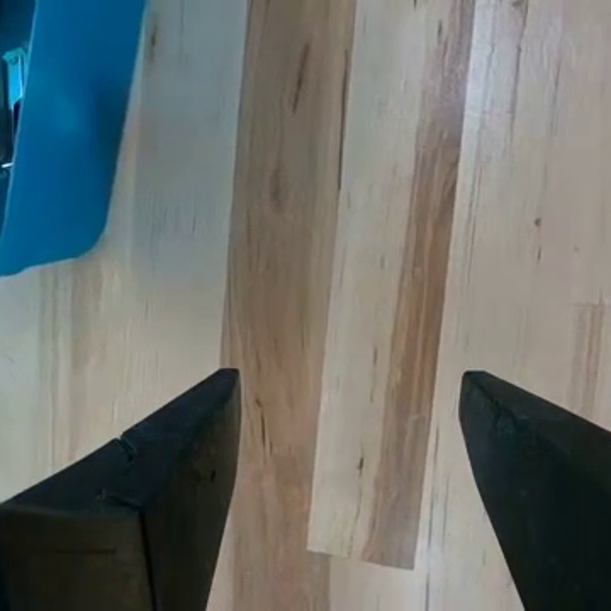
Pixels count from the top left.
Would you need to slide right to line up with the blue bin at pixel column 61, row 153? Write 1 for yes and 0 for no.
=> 0
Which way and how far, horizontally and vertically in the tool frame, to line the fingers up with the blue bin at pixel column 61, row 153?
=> left: 3.8 in and up: 1.6 in
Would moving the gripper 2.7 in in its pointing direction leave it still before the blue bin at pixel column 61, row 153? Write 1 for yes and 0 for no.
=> 1
